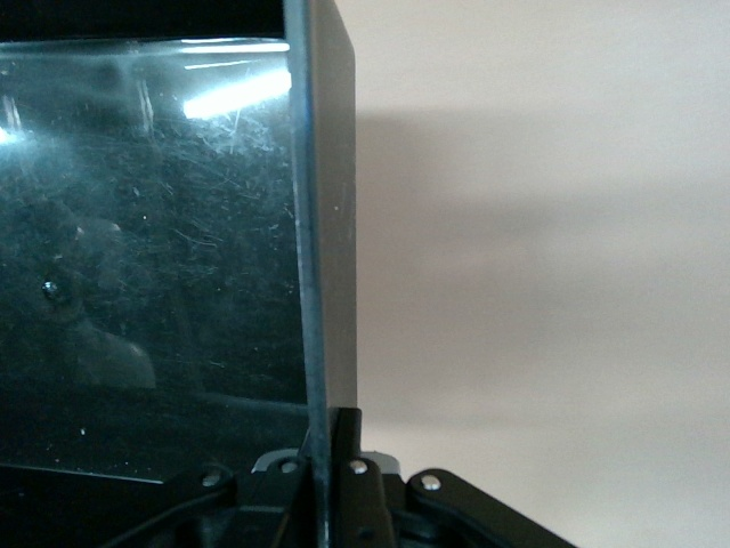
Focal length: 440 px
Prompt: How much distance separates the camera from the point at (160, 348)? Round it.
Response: 20cm

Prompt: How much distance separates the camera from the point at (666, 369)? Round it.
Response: 37cm

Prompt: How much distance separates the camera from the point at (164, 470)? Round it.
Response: 21cm

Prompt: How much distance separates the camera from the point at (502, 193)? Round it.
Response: 34cm

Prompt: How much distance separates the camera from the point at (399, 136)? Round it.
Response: 33cm

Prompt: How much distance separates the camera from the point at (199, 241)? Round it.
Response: 18cm

